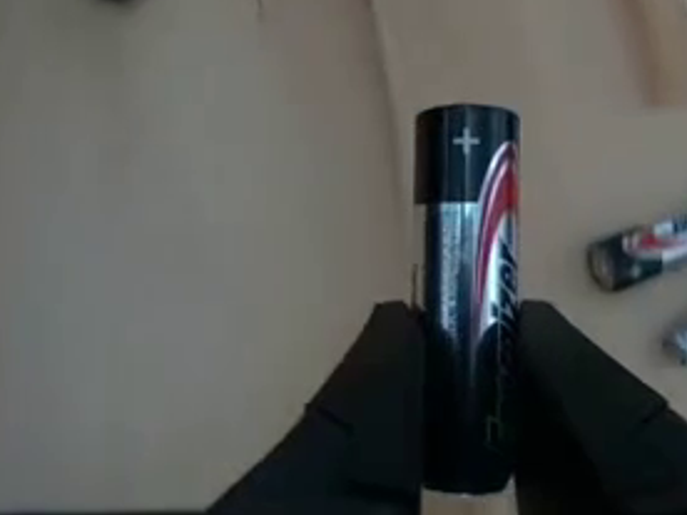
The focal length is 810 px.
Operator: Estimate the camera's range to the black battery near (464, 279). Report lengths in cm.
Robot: 9.4
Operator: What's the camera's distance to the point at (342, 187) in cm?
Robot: 20.8
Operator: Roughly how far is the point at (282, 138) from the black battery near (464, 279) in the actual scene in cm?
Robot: 12.4
